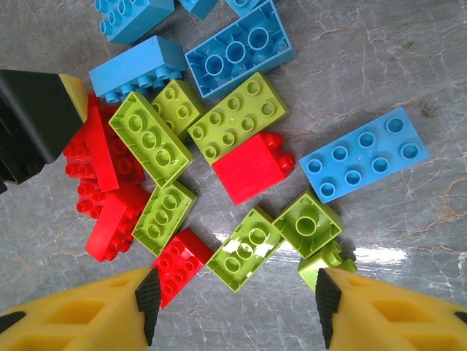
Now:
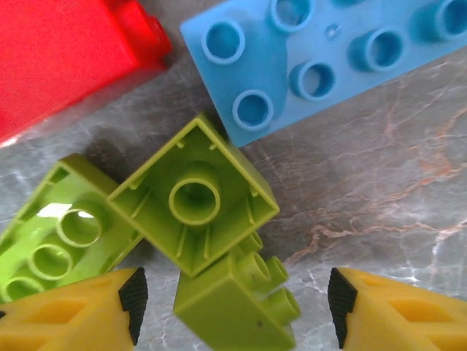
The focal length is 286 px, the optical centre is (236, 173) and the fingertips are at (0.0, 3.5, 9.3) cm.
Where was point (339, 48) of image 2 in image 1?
[362, 165]
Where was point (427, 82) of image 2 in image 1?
[427, 168]
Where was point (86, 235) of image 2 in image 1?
[259, 240]
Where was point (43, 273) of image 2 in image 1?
[240, 256]
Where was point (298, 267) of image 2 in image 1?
[366, 268]
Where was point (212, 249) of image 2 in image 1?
[314, 247]
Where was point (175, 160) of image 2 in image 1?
[297, 208]
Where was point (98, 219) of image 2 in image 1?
[265, 232]
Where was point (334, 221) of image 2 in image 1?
[384, 242]
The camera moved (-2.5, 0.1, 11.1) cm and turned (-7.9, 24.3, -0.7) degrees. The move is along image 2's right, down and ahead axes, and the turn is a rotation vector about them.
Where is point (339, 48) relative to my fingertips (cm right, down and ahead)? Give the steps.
In image 1: (362, 165)
Lens distortion: small
Without the rotation = (362, 165) rotated by (7.9, -24.3, 0.7) degrees = (234, 128)
Parallax in x = 234 - 339 = -105 px
Pixels from centre = 234 - 236 = -2 px
Depth = (focal length * move right - pixels from centre * move ahead) / parallax = (286 * (-2.5) - (-2) * 11.1) / (-105) = (-715 - (-22.2)) / (-105) = -692.8 / (-105) = 6.6 cm
Right of the camera = (x - centre x) * depth / focal length = (339 - 236) * 6.6 / 286 = 2.4 cm
Down from the camera = (y - centre y) * depth / focal length = (48 - 173) * 6.6 / 286 = -2.9 cm
From the fingertips = (right, down, depth) - fingertips = (2.4, -2.9, 6.6) - (0.0, 3.5, 9.3) = (2.4, -6.4, -2.7) cm
Is that point where the fingertips would close? no
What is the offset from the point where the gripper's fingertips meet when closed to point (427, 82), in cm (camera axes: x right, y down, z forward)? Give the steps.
In image 1: (427, 168)
Lens distortion: small
Without the rotation = (427, 168) rotated by (7.9, -24.3, 0.7) degrees = (285, 133)
Parallax in x = 285 - 427 = -142 px
Pixels from centre = 285 - 236 = 49 px
Depth = (focal length * move right - pixels from centre * move ahead) / parallax = (286 * (-2.5) - 49 * 11.1) / (-142) = (-715 - 543.9) / (-142) = -1258.9 / (-142) = 8.9 cm
Right of the camera = (x - centre x) * depth / focal length = (427 - 236) * 8.9 / 286 = 5.9 cm
Down from the camera = (y - centre y) * depth / focal length = (82 - 173) * 8.9 / 286 = -2.8 cm
From the fingertips = (right, down, depth) - fingertips = (5.9, -2.8, 8.9) - (0.0, 3.5, 9.3) = (5.9, -6.3, -0.4) cm
Is that point where the fingertips would close? no
